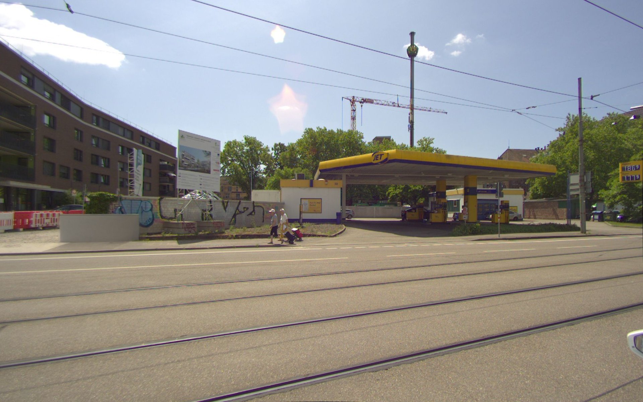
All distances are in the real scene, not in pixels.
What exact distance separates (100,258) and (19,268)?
1.84 meters

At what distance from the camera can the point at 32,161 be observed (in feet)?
127

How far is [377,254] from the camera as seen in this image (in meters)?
10.6

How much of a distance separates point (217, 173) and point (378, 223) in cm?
1332

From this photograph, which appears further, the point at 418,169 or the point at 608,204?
the point at 608,204

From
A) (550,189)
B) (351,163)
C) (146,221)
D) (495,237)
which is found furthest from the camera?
(550,189)

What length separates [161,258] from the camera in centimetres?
978

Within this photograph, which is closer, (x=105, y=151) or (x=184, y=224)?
(x=184, y=224)

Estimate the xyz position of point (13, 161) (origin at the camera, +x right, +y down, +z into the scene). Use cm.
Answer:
(-3590, -460, 3808)

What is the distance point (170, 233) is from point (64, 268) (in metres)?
8.32

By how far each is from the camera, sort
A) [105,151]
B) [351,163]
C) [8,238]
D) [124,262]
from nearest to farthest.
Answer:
[124,262]
[8,238]
[351,163]
[105,151]

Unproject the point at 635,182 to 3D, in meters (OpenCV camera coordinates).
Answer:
(36.08, -2.32, 38.20)

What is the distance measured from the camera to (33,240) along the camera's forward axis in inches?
543

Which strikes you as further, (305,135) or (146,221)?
(305,135)

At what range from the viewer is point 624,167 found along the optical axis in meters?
35.5

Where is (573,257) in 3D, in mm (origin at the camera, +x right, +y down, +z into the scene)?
(7858, 1625, 10381)

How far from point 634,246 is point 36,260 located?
69.0 feet

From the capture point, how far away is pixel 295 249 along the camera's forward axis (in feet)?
39.4

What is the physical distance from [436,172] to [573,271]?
25488 millimetres

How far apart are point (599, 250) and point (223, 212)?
19.3 metres

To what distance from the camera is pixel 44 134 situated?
41341 millimetres

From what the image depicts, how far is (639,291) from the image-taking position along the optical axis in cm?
605

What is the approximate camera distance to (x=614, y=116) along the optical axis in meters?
59.2
